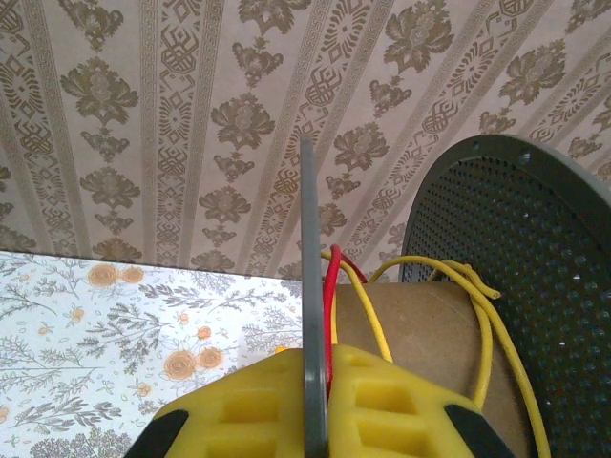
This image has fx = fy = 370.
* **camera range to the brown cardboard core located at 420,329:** 11cm
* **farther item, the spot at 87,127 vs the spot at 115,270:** the spot at 115,270
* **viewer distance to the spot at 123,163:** 43cm
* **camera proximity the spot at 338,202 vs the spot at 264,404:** the spot at 264,404
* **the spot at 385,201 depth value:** 52cm
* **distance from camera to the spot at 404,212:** 54cm
